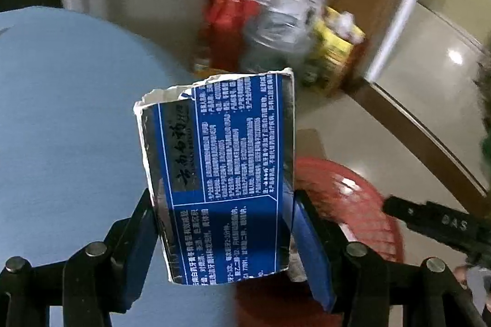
Q: open gripper how much for the torn blue carton seen at (224, 157) in centimetres? Tell me briefly.
A: 5.5 cm wide.
Q: I'm trying to figure out if the torn blue carton seen at (224, 157) or the blue-clothed round table seen at (39, 106) is closer to the camera. Which? Tell me briefly.
A: It looks like the torn blue carton is nearer.
